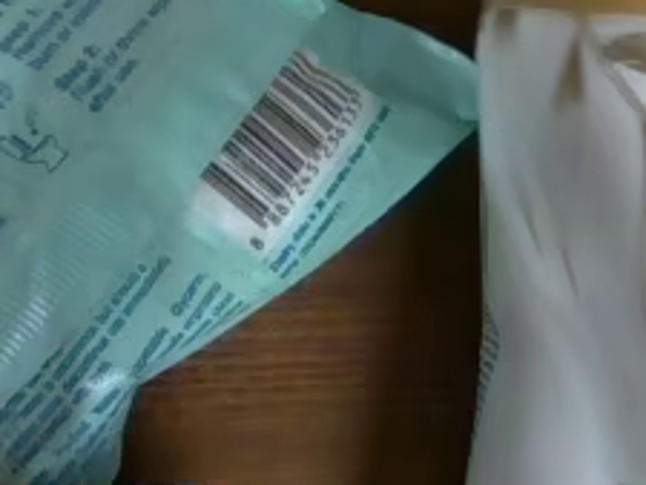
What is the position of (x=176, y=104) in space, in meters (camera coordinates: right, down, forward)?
(-0.018, -0.017, 0.119)

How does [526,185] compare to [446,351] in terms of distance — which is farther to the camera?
[446,351]

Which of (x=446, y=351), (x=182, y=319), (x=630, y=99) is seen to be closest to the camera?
(x=630, y=99)

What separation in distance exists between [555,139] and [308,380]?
0.073 meters

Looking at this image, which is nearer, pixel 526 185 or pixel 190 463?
pixel 526 185

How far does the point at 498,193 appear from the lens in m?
0.114

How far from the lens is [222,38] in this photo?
12.0 cm

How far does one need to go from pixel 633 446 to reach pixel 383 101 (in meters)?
0.055

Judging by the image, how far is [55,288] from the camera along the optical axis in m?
0.118

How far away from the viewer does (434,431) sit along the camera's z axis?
0.163 meters

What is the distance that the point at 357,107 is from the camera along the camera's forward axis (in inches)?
4.85

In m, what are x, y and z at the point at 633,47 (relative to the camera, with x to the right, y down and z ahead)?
(0.034, -0.022, 0.099)

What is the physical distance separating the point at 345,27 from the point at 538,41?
2.9cm

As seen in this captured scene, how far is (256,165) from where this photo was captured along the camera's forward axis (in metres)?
0.120

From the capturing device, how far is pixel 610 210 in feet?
0.341

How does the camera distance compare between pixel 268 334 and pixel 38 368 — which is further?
pixel 268 334

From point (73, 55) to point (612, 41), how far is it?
6.5 centimetres

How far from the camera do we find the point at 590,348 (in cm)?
11.1

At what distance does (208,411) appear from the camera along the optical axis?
16.4 centimetres

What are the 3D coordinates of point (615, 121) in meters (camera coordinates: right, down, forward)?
(0.033, -0.014, 0.101)

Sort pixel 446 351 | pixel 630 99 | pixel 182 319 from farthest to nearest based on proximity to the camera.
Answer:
pixel 446 351 > pixel 182 319 > pixel 630 99

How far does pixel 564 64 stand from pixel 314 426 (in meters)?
0.085
